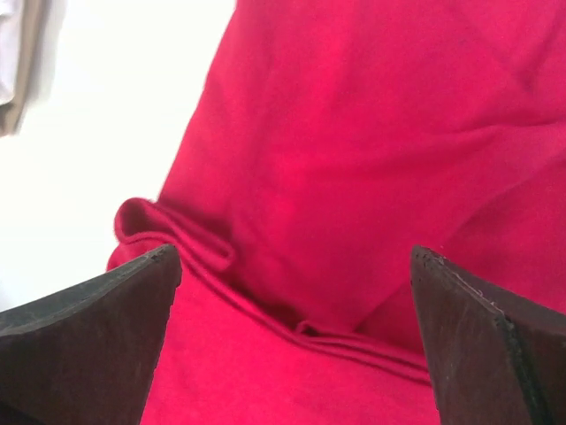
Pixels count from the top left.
**Question:** Find a red t-shirt and give the pixel. (Use "can't see it" if it's out of view.)
**Answer:** (394, 134)

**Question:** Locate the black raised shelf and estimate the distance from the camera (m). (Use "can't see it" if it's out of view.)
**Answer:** can't see it

**Question:** I'd like to know the distance between the spot at pixel (129, 213) and the spot at pixel (539, 135).
**Answer:** around 0.236 m

**Question:** What's farther from the viewpoint: the white table at (111, 134) or the spot at pixel (540, 135)? (Use "can't see it" if it's out of view.)
**Answer:** the white table at (111, 134)

**Question:** From the viewpoint of this shot, is the spot at pixel (493, 142) under 0.4 m away? (yes/no)
**Answer:** yes

